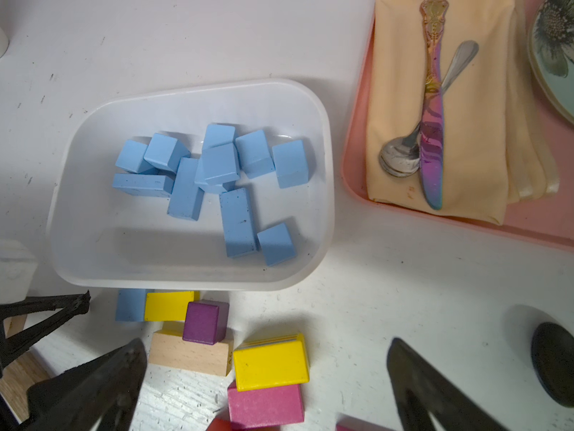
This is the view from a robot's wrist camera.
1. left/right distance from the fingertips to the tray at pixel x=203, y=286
Left: 47 millimeters
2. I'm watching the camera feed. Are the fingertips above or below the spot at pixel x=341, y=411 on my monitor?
Above
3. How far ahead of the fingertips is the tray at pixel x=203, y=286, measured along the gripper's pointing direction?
72 millimeters
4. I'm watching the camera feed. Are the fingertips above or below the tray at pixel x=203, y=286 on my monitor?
Below
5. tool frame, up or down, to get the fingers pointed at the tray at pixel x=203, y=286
Down
